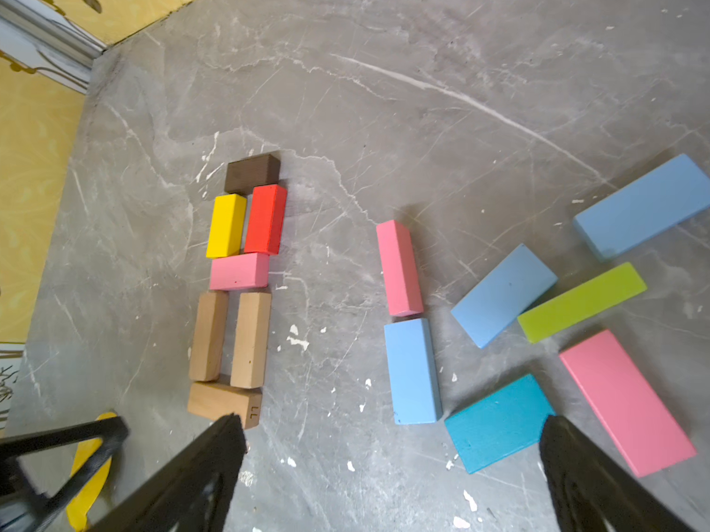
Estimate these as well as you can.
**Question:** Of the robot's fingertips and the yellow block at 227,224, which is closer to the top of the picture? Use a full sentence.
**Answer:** The yellow block at 227,224 is closer to the top edge than the robot's fingertips.

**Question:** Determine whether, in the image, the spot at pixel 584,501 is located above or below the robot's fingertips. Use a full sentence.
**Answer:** In the image, the spot at pixel 584,501 is below the robot's fingertips.

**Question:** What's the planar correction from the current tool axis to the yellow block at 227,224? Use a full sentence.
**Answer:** To center the yellow block at 227,224 on the tool axis, the gripper moves 0.158 m left and 0.028 m down.

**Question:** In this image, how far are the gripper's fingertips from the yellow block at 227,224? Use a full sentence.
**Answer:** From the end effector fingertips to the yellow block at 227,224 it is 0.278 m.

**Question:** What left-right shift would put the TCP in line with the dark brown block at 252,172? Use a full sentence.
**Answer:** I need to move sideways to line up with the dark brown block at 252,172, and the move is 0.133 m left.

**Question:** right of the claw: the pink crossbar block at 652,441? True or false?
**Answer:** true

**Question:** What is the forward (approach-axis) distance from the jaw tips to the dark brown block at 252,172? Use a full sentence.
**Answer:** Along where the gripper points, the separation between its tips and the dark brown block at 252,172 is 0.248 m.

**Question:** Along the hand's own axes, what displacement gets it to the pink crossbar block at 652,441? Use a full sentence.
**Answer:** In the end effector's own frame, reaching the pink crossbar block at 652,441 takes a move of 0.129 m right, 0.057 m down and 0.038 m forward.

